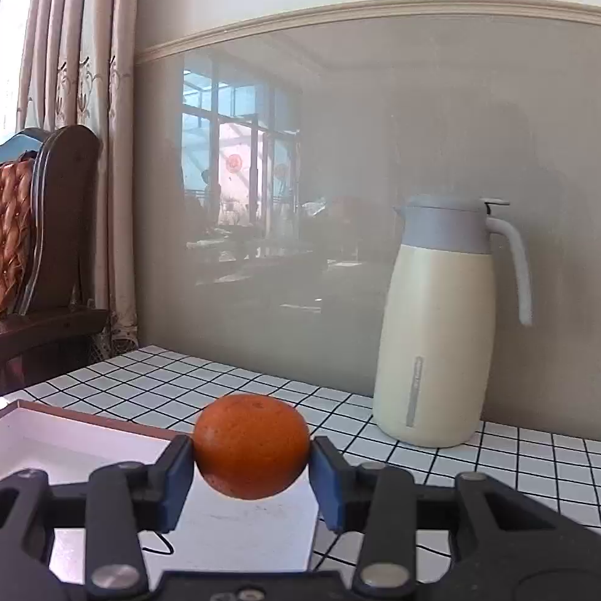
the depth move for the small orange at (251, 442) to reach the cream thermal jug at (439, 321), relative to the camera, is farther
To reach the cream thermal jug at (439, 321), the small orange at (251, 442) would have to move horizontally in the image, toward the right.
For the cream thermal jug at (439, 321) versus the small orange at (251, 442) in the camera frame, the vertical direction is up.
